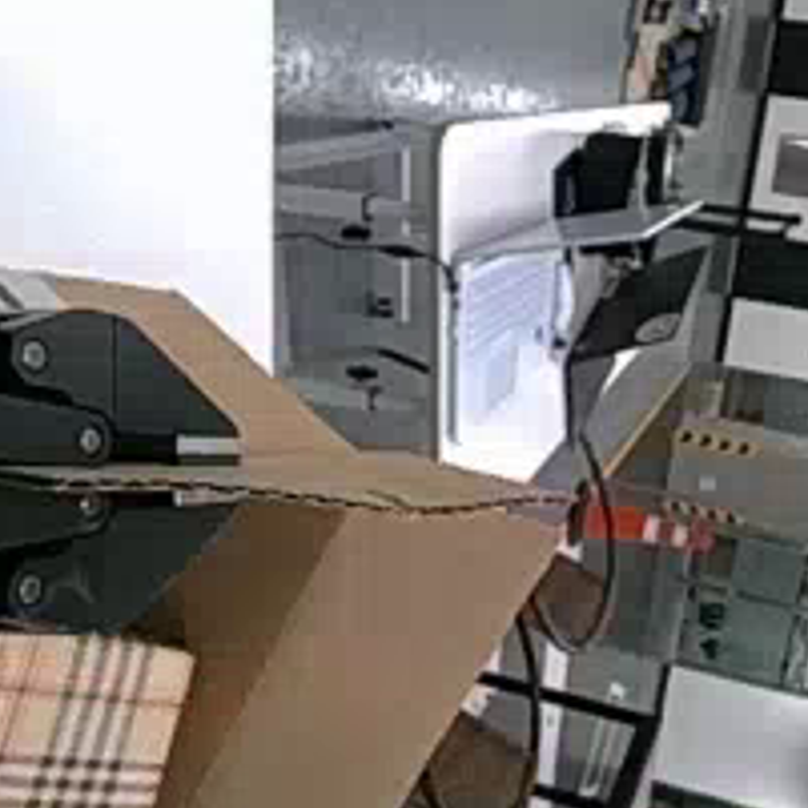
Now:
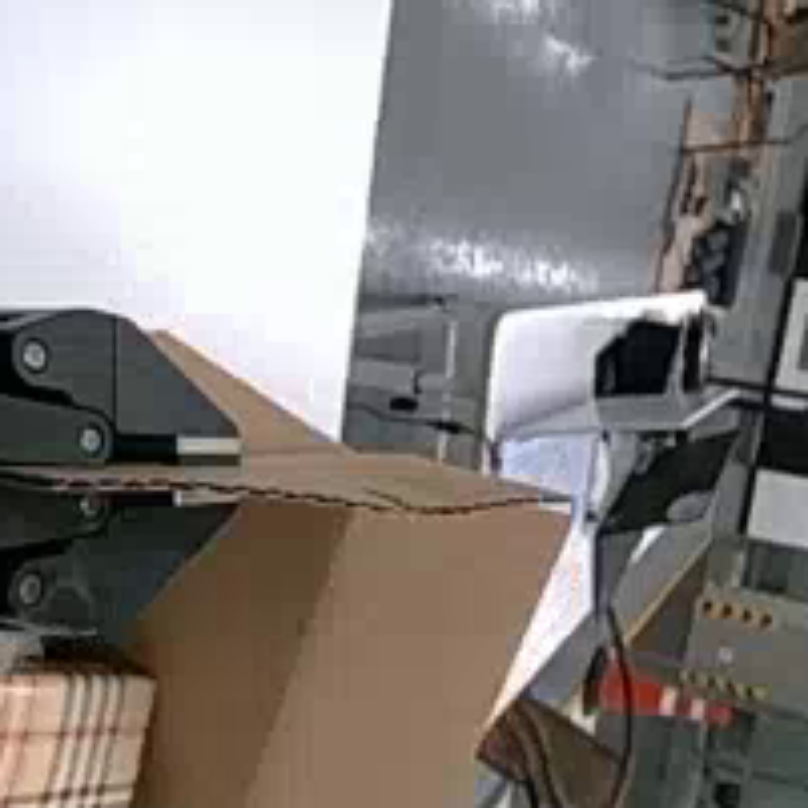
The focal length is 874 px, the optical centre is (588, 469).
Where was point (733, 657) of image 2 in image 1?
[714, 485]
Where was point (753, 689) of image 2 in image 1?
[734, 515]
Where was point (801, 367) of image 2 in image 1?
[776, 189]
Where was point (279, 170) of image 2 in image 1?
out of view
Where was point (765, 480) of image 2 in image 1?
[741, 309]
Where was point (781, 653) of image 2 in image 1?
[760, 479]
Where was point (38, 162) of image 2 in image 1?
out of view
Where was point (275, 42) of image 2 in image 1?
out of view
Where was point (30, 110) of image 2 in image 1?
out of view
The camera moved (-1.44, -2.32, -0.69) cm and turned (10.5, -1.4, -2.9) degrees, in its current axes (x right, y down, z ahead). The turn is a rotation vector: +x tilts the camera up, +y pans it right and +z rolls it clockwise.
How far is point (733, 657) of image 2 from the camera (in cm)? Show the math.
Same point in image 1: (714, 485)
Lens distortion: small
Corrected for the turn = (714, 485) rotated by (-10.5, 1.4, 2.9) degrees = (734, 655)
Disparity in y = 655 − 657 = -2 px, too small to triangulate
Depth ≈ 813.9 cm
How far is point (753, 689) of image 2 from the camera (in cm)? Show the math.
Same point in image 1: (734, 515)
Lens distortion: small
Corrected for the turn = (734, 515) rotated by (-10.5, 1.4, 2.9) degrees = (754, 688)
Disparity in x = 754 − 753 = 1 px, too small to triangulate
Depth ≈ 811.5 cm
